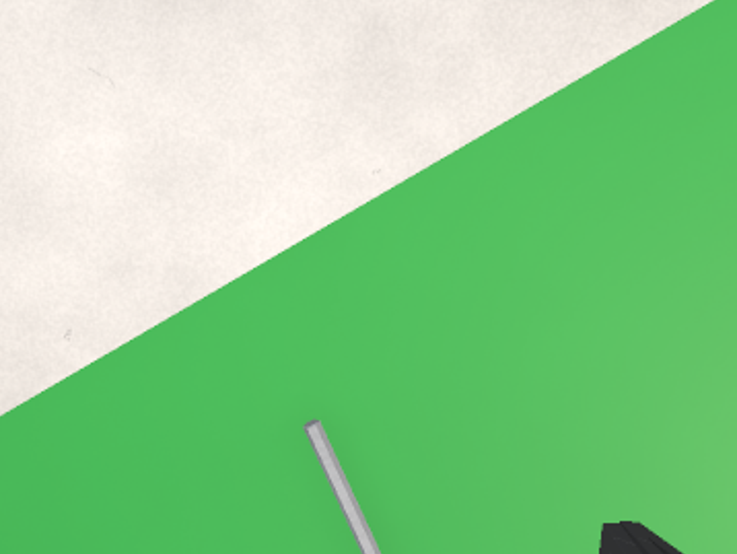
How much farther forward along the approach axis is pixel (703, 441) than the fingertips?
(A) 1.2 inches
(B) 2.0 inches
(B) 2.0 inches

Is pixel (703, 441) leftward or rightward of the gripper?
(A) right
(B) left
(A) right

